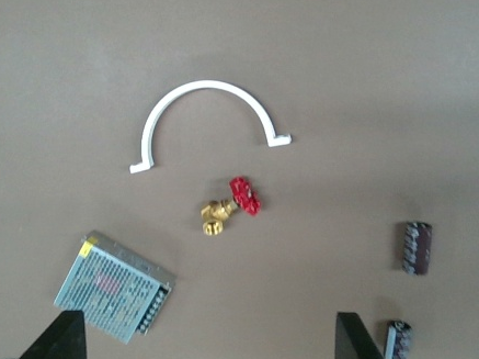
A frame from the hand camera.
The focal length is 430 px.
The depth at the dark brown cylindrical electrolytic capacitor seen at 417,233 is 0.512 m.
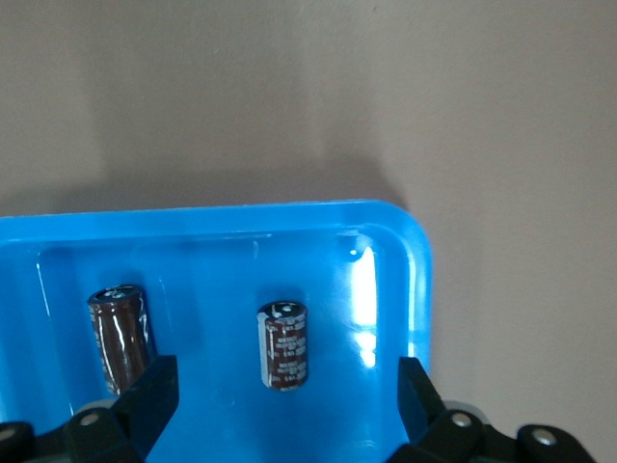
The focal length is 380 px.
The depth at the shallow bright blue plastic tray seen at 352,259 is 0.233 m.
